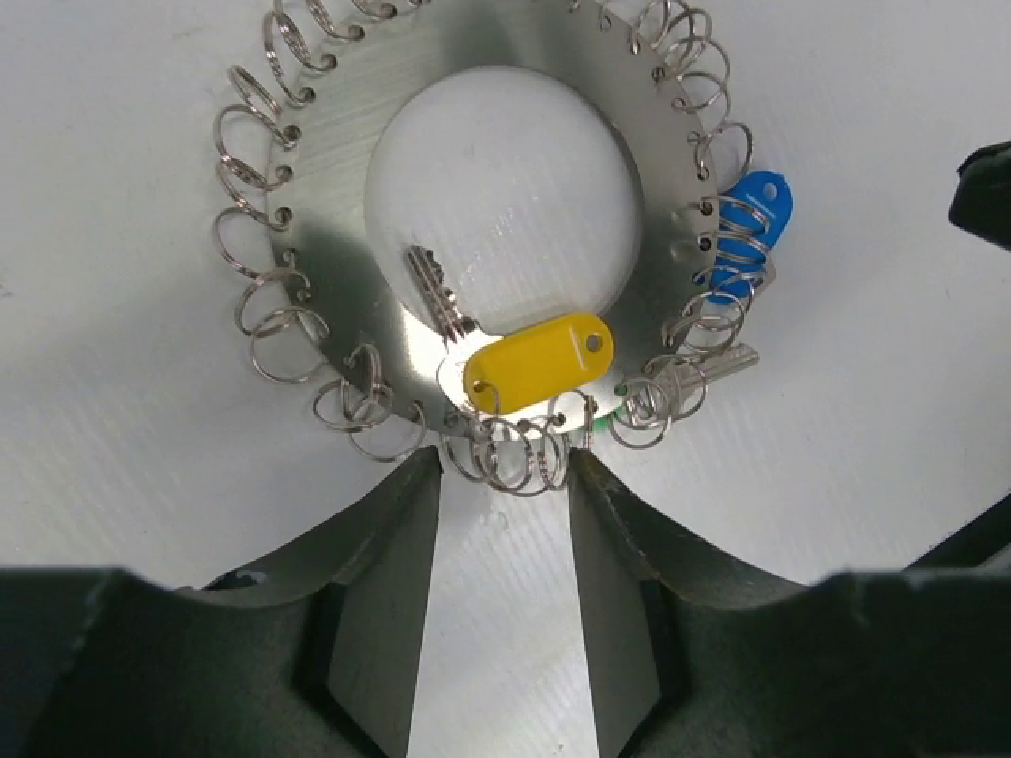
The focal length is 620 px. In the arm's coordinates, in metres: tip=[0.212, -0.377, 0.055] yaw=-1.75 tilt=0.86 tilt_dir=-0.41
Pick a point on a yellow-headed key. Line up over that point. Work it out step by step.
Yellow-headed key: pixel (537, 356)
Spot straight below the gripper: (456, 443)
Offset right in the image ≈ 0.024 m
Offset up in the image ≈ 0.026 m
Image right, in the arm's axes = (cos(yaw), sin(yaw)) = (cos(-1.75), sin(-1.75)) = (-0.178, -0.984)
Image up, in the arm's axes = (-sin(yaw), cos(yaw)) = (0.984, -0.178)
Move = offset right × image right + offset up × image up = 0.024 × (-0.178, -0.984) + 0.026 × (0.984, -0.178) = (0.021, -0.028) m
Goal = tip + move = (0.212, -0.377) + (0.021, -0.028) = (0.233, -0.405) m
Length of the move = √(0.021² + (-0.028)²) = 0.035 m
Lined up before the move (within 0.02 m)? 0.035 ≥ 0.02, so no
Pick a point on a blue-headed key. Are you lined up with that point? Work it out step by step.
Blue-headed key: pixel (751, 228)
Spot straight below the gripper: (456, 443)
Offset right in the image ≈ 0.099 m
Offset up in the image ≈ 0.069 m
Image right, in the arm's axes = (cos(yaw), sin(yaw)) = (cos(-1.75), sin(-1.75)) = (-0.178, -0.984)
Image up, in the arm's axes = (-sin(yaw), cos(yaw)) = (0.984, -0.178)
Move = offset right × image right + offset up × image up = 0.099 × (-0.178, -0.984) + 0.069 × (0.984, -0.178) = (0.050, -0.110) m
Goal = tip + move = (0.212, -0.377) + (0.050, -0.110) = (0.262, -0.487) m
Length of the move = √(0.050² + (-0.110)²) = 0.121 m
Lined up (within 0.02 m)? 0.121 ≥ 0.02, so no
